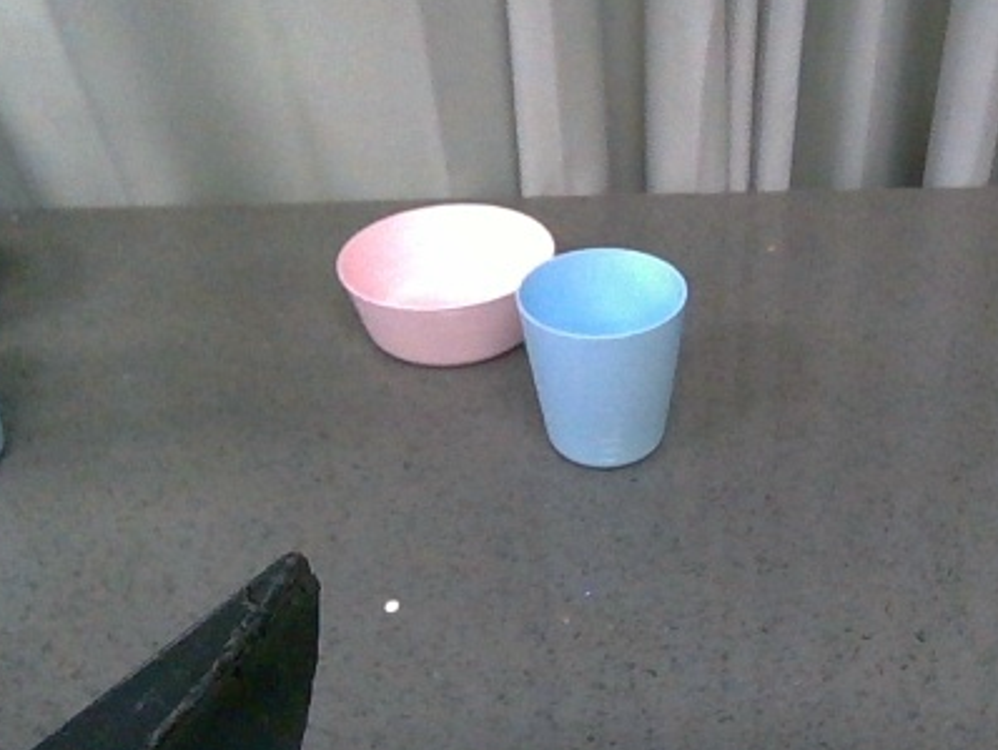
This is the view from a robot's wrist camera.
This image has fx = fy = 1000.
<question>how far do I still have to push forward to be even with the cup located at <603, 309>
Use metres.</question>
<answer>0.359</answer>
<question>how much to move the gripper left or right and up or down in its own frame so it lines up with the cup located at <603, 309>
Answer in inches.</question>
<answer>left by 1.2; down by 6.2</answer>
